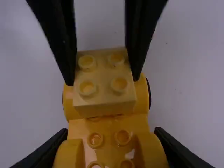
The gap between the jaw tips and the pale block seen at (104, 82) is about 4 centimetres.
